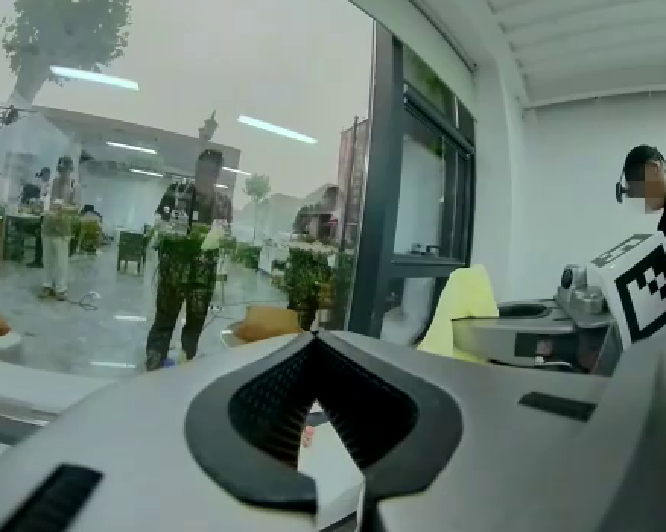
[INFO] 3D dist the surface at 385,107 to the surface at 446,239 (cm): 84.0
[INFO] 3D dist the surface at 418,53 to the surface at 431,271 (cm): 105.7
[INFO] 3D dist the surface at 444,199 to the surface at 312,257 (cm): 88.5
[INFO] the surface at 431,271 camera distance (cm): 108.4
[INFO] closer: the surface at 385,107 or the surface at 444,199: surface at 385,107
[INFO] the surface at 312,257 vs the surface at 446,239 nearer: surface at 312,257
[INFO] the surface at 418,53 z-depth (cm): 78.3
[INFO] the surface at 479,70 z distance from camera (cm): 118.4
